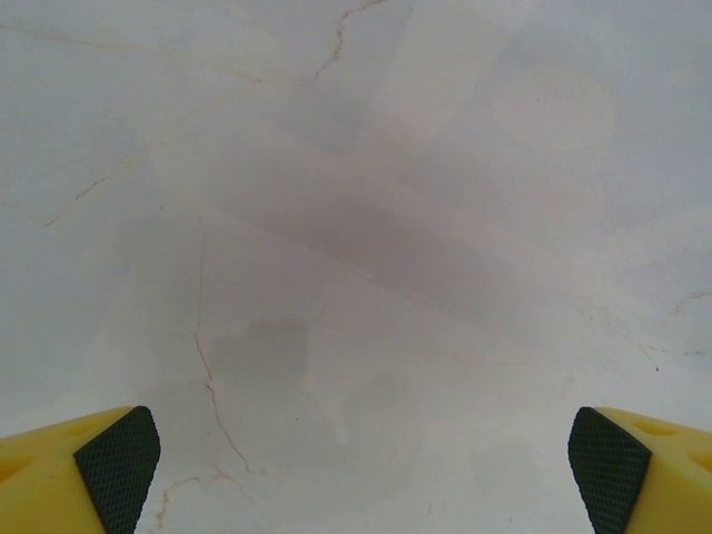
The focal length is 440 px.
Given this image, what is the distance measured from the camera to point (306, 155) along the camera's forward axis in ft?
0.539

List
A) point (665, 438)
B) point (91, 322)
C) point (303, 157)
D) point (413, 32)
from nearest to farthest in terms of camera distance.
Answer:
point (665, 438), point (91, 322), point (303, 157), point (413, 32)

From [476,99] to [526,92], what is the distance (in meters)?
0.025

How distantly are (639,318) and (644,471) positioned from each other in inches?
5.21

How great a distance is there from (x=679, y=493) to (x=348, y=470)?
10.4 cm

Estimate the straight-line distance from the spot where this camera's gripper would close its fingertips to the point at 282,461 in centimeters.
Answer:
6.4

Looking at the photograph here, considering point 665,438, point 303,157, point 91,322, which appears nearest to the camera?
point 665,438

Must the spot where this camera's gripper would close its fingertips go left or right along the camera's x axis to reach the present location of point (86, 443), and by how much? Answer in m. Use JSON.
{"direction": "left", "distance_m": 0.047}

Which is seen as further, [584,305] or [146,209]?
[584,305]

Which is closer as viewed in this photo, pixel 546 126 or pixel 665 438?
pixel 665 438

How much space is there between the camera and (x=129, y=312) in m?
0.142

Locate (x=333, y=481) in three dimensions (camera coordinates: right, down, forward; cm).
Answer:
(-0.8, 7.2, 14.6)

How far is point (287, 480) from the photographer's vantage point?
143mm

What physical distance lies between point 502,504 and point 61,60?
8.75 inches

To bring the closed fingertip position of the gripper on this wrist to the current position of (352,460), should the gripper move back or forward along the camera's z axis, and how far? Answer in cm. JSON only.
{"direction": "forward", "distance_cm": 5.5}

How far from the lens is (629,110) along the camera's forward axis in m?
0.202

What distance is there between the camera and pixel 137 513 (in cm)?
8.7

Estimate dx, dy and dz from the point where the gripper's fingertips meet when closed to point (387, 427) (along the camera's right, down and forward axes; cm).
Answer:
(0.9, 2.2, 5.9)

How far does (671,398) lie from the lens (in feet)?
0.583

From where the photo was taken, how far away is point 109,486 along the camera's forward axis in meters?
0.078

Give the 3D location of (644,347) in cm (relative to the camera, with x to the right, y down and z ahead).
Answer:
(11.9, 3.4, 18.0)

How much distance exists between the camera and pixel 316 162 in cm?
16.4

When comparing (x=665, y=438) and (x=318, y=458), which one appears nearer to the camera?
(x=665, y=438)

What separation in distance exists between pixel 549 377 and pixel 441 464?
0.177 feet

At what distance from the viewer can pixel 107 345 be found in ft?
0.457

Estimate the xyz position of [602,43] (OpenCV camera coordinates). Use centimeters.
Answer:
(11.7, -10.6, 20.6)

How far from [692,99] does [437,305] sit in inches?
6.73
